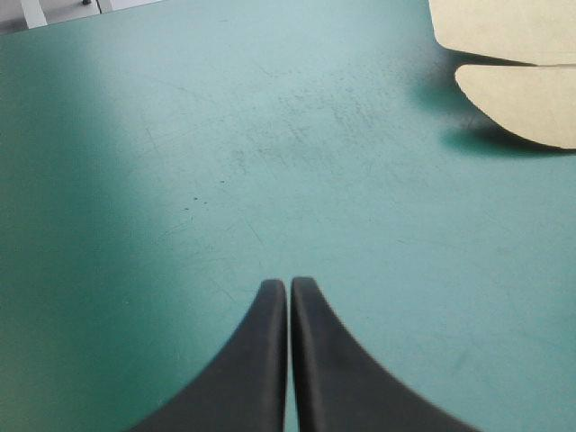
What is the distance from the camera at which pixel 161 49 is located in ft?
1.911

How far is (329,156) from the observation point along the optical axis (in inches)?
16.77

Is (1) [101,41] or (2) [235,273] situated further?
(1) [101,41]

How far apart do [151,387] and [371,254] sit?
18.0 centimetres

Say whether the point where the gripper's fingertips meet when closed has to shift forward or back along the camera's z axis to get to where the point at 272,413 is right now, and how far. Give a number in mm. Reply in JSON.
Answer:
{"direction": "back", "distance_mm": 58}

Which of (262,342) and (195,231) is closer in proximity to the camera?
(262,342)

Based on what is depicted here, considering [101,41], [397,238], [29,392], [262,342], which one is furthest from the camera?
[101,41]

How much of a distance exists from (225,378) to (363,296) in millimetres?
261

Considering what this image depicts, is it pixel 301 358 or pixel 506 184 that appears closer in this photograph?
pixel 301 358

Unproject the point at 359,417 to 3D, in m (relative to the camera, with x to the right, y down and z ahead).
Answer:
(0.010, 0.030, 0.060)

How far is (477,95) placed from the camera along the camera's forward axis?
1.508 ft

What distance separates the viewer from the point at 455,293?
320 mm

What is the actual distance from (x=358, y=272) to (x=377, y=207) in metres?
0.068

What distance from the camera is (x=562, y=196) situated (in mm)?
379

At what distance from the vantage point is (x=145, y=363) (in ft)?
0.969

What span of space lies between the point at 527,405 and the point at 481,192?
0.176 meters

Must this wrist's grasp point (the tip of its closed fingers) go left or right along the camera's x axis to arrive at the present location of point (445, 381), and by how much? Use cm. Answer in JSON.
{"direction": "right", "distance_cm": 9.8}

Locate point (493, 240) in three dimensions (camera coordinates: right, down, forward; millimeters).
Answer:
(163, 37, 350)

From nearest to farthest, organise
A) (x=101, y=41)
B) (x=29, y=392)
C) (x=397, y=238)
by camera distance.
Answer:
1. (x=29, y=392)
2. (x=397, y=238)
3. (x=101, y=41)

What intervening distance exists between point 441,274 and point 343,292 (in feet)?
0.244

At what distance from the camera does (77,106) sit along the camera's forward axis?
50.1cm

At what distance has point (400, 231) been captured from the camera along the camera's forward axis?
0.360 metres

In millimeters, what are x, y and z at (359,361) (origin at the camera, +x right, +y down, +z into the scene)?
(13, 29, 77)

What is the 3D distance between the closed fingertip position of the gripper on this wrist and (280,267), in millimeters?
223

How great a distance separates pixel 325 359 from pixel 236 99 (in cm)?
44.5

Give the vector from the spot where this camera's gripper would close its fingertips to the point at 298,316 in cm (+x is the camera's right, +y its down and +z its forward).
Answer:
(0.1, -0.5, -2.5)

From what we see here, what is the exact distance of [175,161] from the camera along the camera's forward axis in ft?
1.414
